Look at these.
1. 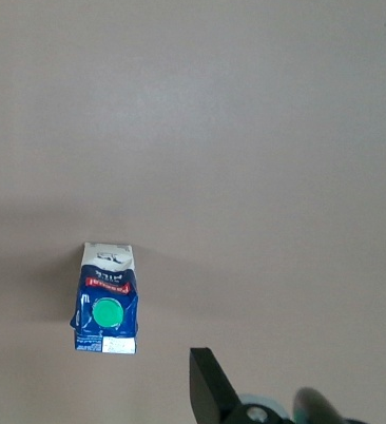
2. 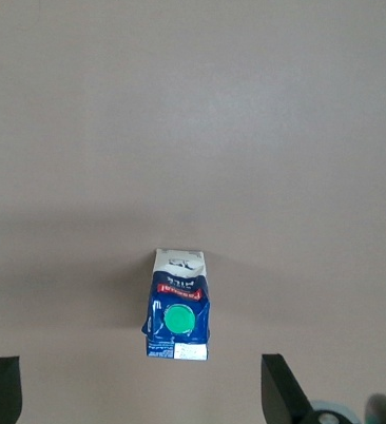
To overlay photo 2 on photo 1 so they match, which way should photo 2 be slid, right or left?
left
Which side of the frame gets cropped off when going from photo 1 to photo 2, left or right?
right
